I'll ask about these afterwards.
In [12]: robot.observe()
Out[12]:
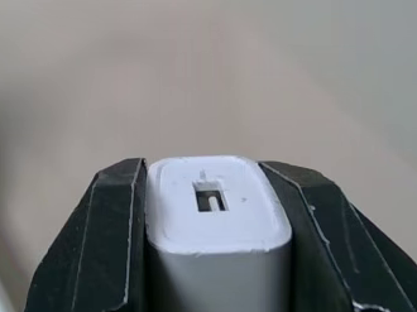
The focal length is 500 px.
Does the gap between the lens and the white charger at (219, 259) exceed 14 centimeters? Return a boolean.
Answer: false
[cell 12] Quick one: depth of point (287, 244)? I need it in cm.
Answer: 7.4 centimeters
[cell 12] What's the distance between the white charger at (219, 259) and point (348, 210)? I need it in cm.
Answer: 2.0 centimeters
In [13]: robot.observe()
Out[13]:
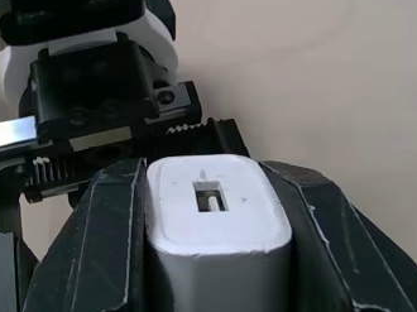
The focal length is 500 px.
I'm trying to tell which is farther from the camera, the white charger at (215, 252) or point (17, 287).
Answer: point (17, 287)
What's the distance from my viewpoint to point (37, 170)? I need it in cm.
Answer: 15.4 centimeters
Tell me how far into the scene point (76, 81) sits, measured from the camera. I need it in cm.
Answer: 14.6 centimeters
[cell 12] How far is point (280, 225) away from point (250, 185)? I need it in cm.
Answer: 1.1 centimeters
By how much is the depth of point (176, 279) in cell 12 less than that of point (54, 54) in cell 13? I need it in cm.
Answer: 8.1 centimeters
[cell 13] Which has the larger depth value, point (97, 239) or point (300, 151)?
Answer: point (300, 151)
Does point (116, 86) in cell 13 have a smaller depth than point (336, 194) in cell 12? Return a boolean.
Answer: false
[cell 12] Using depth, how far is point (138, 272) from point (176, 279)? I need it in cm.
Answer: 1.0 centimeters
